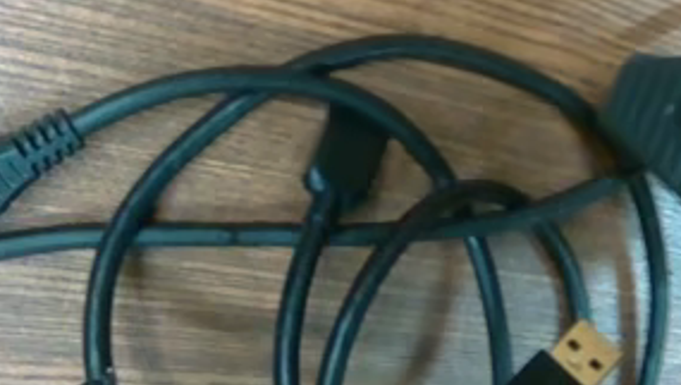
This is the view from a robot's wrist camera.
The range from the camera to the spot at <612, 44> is 207 mm.
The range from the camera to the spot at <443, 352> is 207 mm.
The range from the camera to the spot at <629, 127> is 170 mm.
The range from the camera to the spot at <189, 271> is 183 mm.
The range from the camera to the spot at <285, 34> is 180 mm.
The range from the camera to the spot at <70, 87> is 169 mm.
